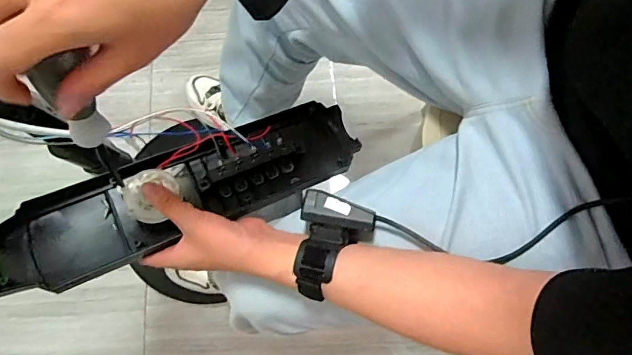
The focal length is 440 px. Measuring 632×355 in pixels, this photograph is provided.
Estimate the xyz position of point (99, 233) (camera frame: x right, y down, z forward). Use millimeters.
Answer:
(-207, 54, 436)

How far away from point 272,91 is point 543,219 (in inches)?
19.81

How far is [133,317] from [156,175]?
696mm

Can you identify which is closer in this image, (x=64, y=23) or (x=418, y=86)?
(x=64, y=23)

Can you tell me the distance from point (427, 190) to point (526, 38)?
0.598 feet

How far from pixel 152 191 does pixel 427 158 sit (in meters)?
0.291

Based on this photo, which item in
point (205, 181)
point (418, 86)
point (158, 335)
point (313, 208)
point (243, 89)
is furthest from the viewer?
point (158, 335)

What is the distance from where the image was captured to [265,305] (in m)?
0.433

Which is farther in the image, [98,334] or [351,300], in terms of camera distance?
[98,334]

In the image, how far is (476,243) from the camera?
1.322 ft

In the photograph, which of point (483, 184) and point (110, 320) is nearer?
point (483, 184)

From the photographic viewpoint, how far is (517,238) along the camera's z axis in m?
0.400

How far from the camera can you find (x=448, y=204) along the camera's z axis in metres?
0.423

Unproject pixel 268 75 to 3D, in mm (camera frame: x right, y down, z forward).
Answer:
(-77, -167, 728)

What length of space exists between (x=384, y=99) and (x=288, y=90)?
1.112 ft

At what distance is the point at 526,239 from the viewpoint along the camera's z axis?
1.308ft

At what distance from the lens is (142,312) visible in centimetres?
100.3

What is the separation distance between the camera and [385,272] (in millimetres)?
359

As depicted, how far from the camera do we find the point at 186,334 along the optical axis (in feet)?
3.234

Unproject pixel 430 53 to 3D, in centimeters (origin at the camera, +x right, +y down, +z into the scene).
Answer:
(12.7, -13.8, 48.2)

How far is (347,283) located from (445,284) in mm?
81

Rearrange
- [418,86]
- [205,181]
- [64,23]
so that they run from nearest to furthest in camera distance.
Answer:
1. [64,23]
2. [205,181]
3. [418,86]

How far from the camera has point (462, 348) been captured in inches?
12.89
